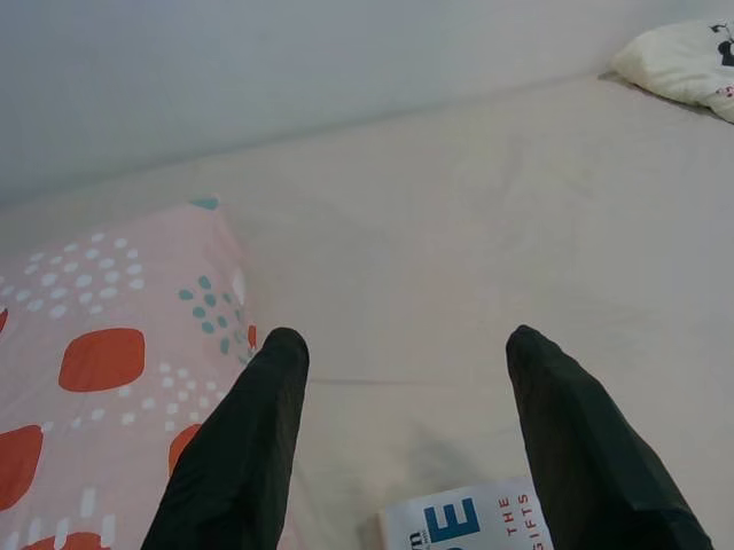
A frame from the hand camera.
Distance between the book at (465, 528) and the spot at (367, 416) please
Roughly 0.134 m

Distance between the spot at (196, 441) and the spot at (283, 454) please
Roughly 0.017 m

Distance between the spot at (70, 245) and the spot at (290, 405) please
Roughly 0.452 m

Distance between the spot at (288, 281) and the spot at (426, 37) please
Roughly 0.533 m

Between the book at (465, 528) and the spot at (426, 37), which is at greater depth?
The spot at (426, 37)

Depth estimate for the spot at (70, 245), please.
Roughly 0.444 m

